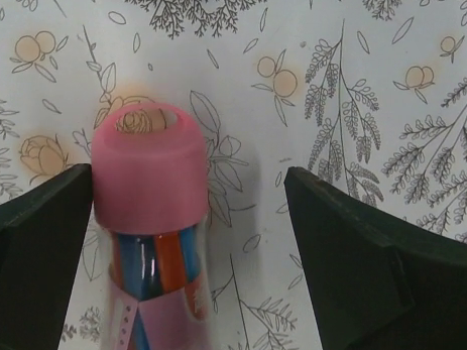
1. To get my fingers lined up with the pink round-topped tube, which way and how far do I move sideways (millimetres)?
12 millimeters left, roughly.
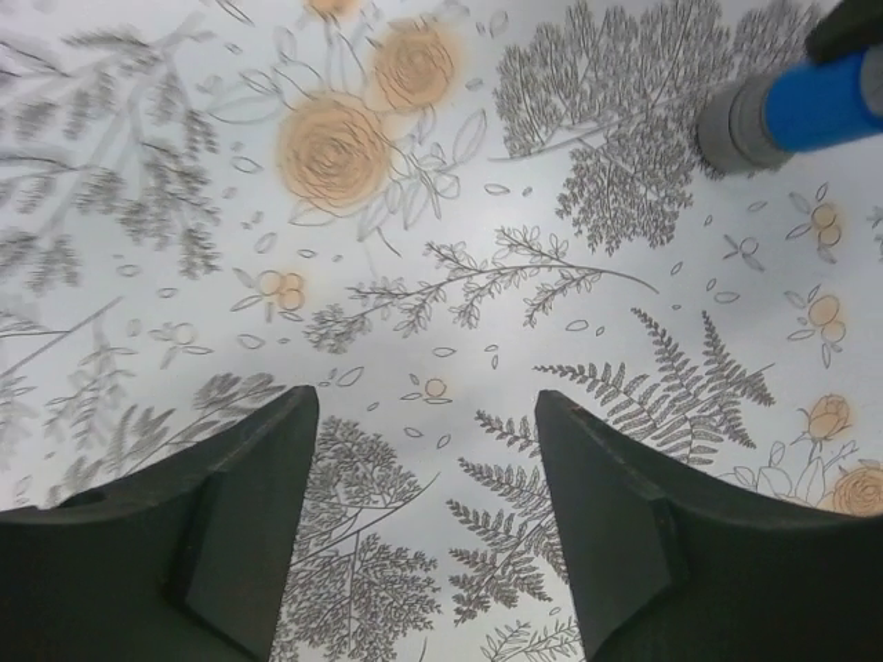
2. To get my fingers lined up with the blue cylinder, which way and how far do I move sideways (millimetres)?
110 millimeters right, roughly.
